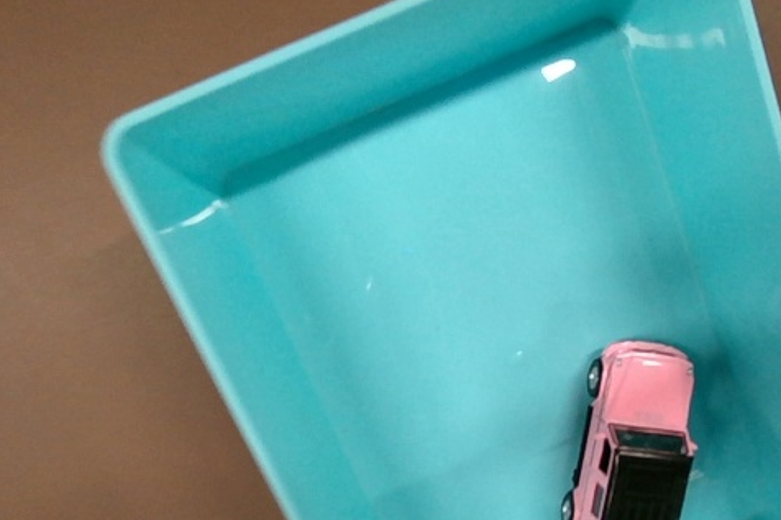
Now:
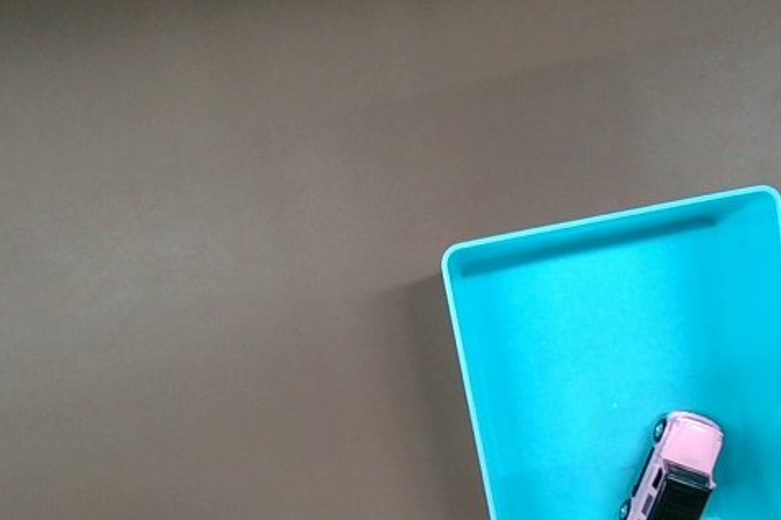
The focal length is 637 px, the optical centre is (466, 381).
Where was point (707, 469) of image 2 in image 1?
[680, 425]
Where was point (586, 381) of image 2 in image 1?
[466, 324]
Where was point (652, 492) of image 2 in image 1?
[601, 480]
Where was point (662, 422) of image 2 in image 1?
[596, 365]
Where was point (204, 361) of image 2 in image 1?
out of view
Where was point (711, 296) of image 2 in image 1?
[632, 148]
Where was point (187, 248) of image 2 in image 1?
out of view
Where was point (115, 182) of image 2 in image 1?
out of view
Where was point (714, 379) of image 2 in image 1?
[663, 280]
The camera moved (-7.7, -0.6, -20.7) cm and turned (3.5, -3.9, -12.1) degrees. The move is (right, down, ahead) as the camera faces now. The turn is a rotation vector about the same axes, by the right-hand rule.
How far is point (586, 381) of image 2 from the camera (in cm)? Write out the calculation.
In image 1: (466, 324)
Lens distortion: small
With the camera's turn undone = (466, 324) rotated by (-3.5, 3.9, 12.1) degrees = (517, 369)
Disparity in x = 517 − 586 = -69 px
Pixels from centre = 517 − 466 = 51 px
Depth = (focal length × move right − pixels from centre × move ahead) ÷ disparity = (637 × (-7.7) − 51 × (-20.7)) ÷ (-69) = (-4904.9 − (-1055.7)) ÷ (-69) = -3849.2 ÷ (-69) = 55.8 cm
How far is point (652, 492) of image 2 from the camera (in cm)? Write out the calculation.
In image 1: (601, 480)
Lens distortion: small
With the camera's turn undone = (601, 480) rotated by (-3.5, 3.9, 12.1) degrees = (620, 554)
Disparity in y = 554 − 492 = 62 px
Pixels from centre = 554 − 381 = 173 px
Depth = (focal length × move down − pixels from centre × move ahead) ÷ disparity = (637 × (-0.6) − 173 × (-20.7)) ÷ 62 = (-382.2 − (-3581.1)) ÷ 62 = 3198.9 ÷ 62 = 51.6 cm
